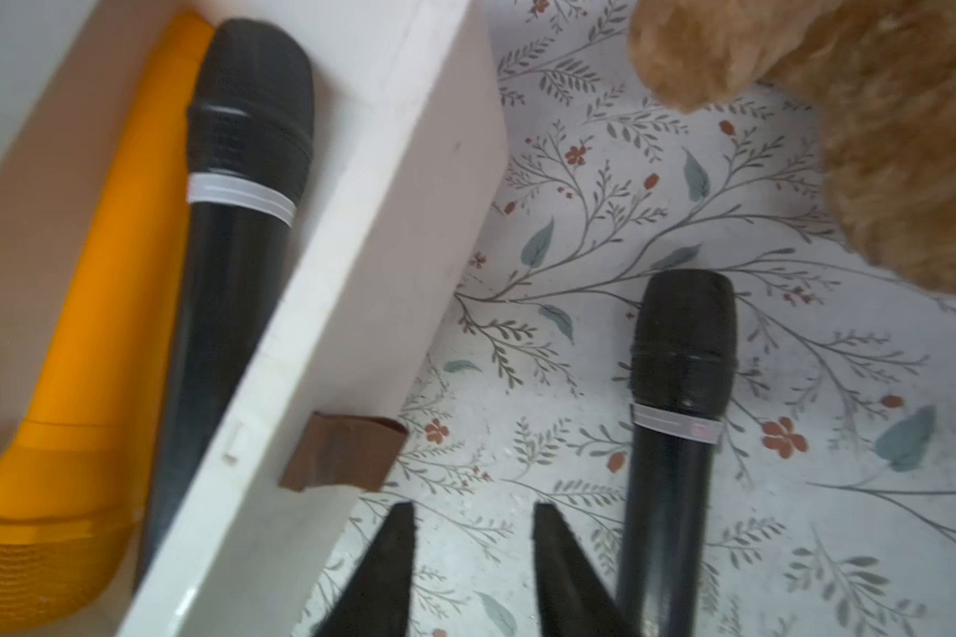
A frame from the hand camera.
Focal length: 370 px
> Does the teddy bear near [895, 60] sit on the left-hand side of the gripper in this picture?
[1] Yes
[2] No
[2]
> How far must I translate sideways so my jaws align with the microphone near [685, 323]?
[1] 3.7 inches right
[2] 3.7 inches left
[1]
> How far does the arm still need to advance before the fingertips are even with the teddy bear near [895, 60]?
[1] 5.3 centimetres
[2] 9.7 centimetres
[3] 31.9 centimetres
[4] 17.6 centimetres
[2]
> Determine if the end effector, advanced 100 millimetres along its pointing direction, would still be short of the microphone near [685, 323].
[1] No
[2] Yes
[1]
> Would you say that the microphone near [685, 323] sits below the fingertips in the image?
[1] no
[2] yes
[1]
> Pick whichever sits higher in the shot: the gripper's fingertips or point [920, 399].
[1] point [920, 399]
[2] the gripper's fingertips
[1]
